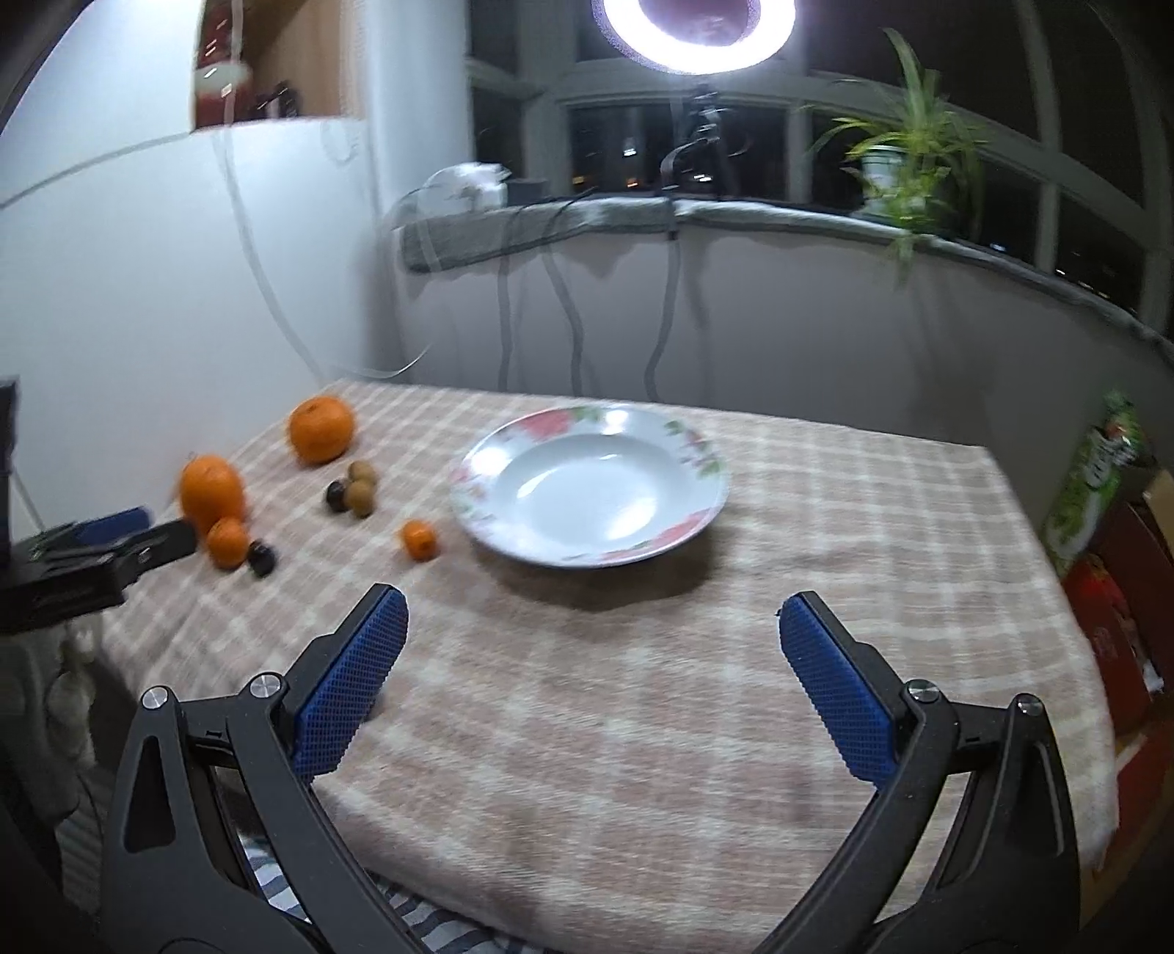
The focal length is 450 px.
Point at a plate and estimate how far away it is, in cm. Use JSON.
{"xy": [591, 489], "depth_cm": 31.7}
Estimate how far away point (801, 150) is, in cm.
89.9
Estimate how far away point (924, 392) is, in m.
0.485
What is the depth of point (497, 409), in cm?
44.7
